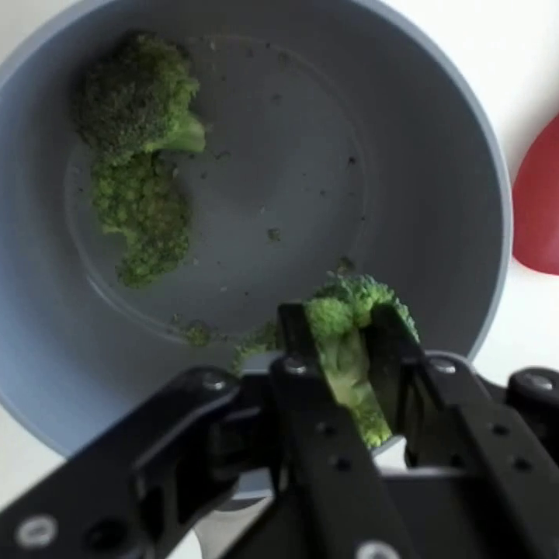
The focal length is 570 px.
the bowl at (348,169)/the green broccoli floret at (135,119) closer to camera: the green broccoli floret
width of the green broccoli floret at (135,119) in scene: 0.05 metres
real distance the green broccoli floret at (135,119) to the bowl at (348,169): 0.12 metres
